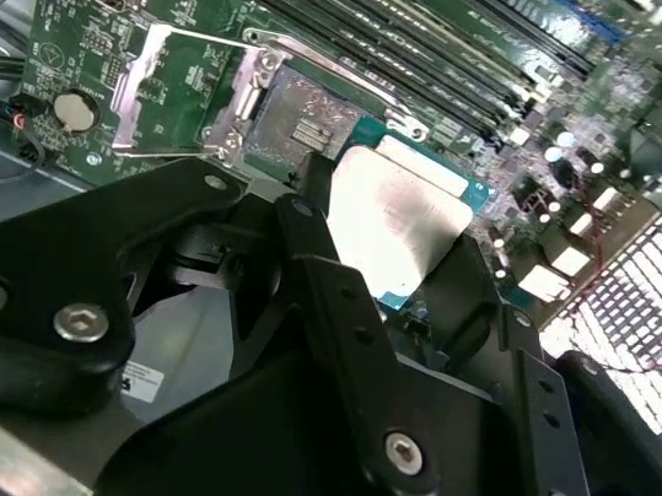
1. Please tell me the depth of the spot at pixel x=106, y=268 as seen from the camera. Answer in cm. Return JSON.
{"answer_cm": 7.5}
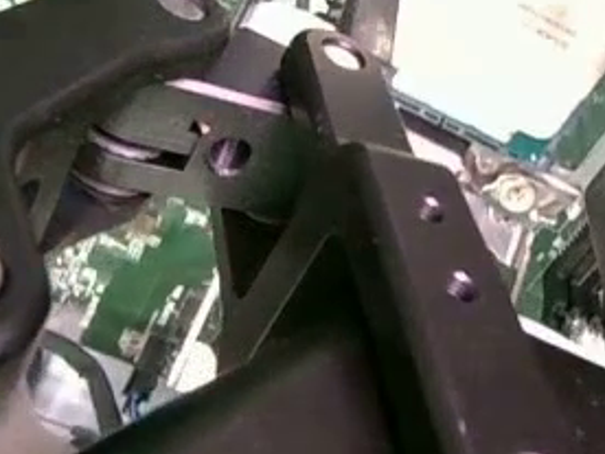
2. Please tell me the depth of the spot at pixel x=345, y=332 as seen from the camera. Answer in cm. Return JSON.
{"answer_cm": 8.0}
